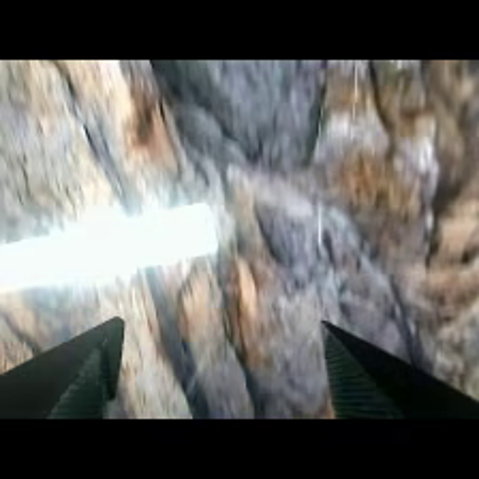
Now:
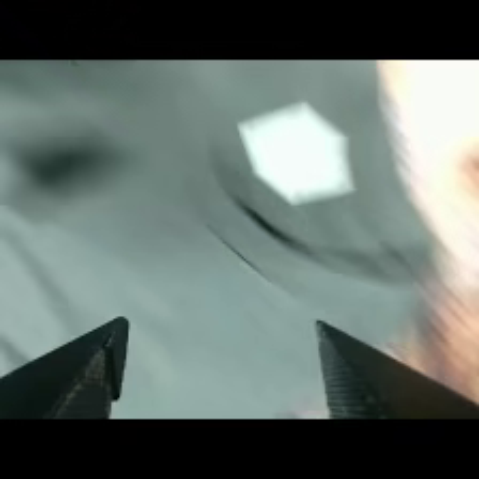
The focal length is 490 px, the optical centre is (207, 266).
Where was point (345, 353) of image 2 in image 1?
on the gripper
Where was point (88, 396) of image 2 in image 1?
on the gripper
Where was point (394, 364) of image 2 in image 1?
on the gripper
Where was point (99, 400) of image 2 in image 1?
on the gripper
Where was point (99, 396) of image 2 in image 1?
on the gripper
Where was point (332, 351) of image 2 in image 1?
on the gripper
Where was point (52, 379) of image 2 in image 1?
on the gripper
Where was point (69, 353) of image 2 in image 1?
on the gripper
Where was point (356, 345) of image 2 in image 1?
on the gripper
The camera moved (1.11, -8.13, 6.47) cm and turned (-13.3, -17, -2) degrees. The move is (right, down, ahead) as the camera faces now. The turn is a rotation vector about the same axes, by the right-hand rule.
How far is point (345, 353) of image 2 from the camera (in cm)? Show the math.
Same point in image 1: it moves with the camera, so can't triangulate
Depth by eye ≈ 13.9 cm
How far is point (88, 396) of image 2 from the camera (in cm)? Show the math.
Same point in image 1: it moves with the camera, so can't triangulate
Depth by eye ≈ 13.1 cm
